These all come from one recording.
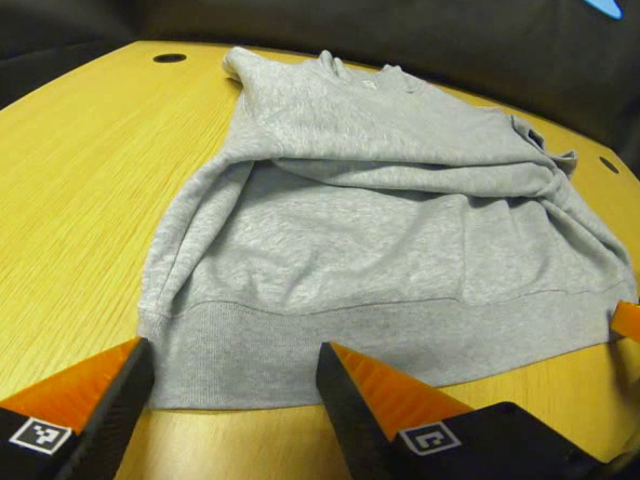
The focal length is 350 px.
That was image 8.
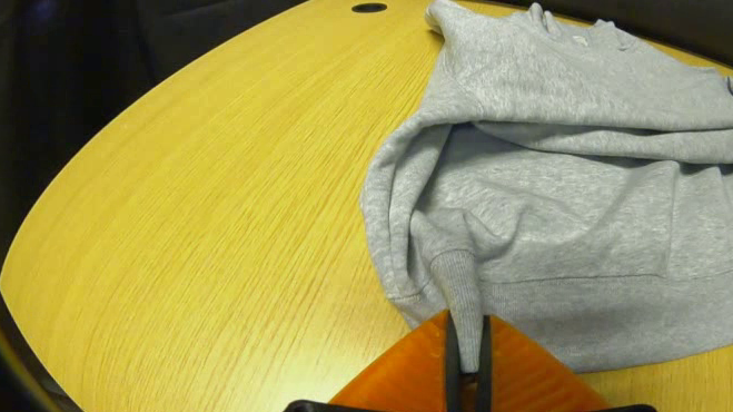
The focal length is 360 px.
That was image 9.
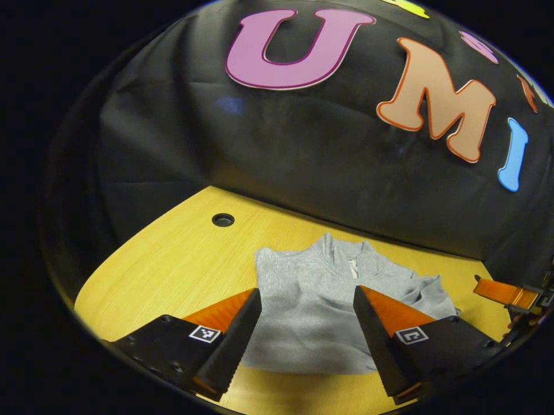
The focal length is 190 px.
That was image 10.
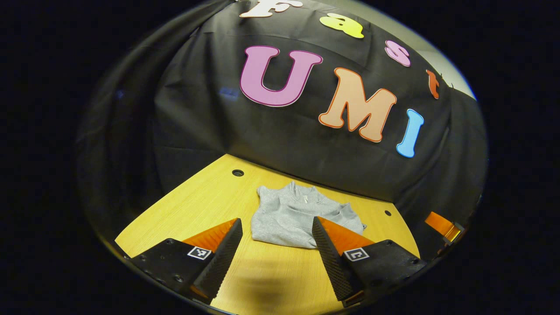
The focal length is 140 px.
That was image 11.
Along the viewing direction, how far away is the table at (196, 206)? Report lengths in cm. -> ~33.6 cm
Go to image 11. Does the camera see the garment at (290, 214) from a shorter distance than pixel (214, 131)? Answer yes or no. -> yes
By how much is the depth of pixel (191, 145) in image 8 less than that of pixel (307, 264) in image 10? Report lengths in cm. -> 6.8 cm
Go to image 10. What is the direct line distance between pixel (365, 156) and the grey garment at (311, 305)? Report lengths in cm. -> ~32.9 cm
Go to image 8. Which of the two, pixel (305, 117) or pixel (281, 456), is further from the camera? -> pixel (305, 117)
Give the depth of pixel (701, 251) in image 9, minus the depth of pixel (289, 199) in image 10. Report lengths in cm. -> -31.1 cm
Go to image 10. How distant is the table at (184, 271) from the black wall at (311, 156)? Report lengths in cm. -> ~34.1 cm
